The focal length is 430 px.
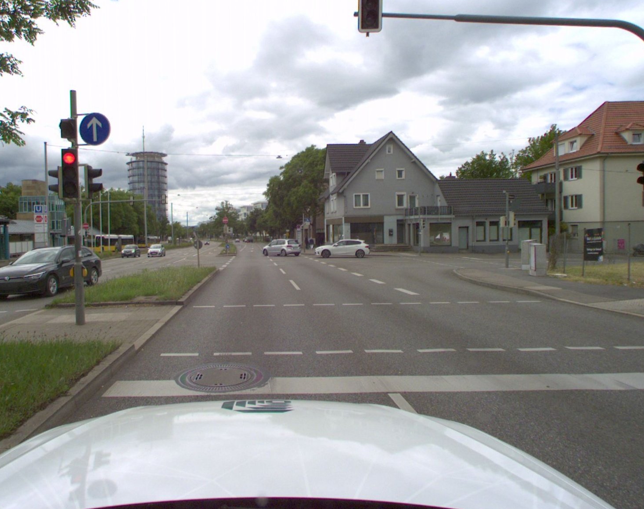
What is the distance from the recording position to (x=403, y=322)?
8078mm

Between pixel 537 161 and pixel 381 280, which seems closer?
pixel 381 280

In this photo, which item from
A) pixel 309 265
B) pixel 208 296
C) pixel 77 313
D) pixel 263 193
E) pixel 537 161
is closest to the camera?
pixel 77 313

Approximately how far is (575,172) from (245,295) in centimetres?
4610

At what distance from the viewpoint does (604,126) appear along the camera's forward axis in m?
46.3

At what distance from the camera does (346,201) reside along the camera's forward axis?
44443mm

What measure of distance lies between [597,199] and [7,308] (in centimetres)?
4897

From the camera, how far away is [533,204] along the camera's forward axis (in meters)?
44.2

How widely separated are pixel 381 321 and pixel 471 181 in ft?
132

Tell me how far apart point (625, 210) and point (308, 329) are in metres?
46.8

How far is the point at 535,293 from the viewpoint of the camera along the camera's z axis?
12306 millimetres

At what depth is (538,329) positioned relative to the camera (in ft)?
25.5

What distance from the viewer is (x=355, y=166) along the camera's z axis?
4742 cm

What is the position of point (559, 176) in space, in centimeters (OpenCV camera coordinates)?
(2126, -714, 4313)

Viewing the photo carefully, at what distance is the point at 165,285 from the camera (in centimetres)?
1100

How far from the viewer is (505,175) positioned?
51.9 meters

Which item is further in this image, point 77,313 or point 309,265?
point 309,265

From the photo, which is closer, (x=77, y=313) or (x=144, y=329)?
(x=144, y=329)

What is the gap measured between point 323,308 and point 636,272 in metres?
11.8

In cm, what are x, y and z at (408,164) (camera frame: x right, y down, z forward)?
(840, -913, 4542)

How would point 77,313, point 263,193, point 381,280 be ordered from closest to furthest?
point 77,313, point 381,280, point 263,193

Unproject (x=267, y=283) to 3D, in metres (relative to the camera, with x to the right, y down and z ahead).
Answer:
(-1.98, 0.99, 14.69)

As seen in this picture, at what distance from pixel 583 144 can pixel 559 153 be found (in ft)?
19.4
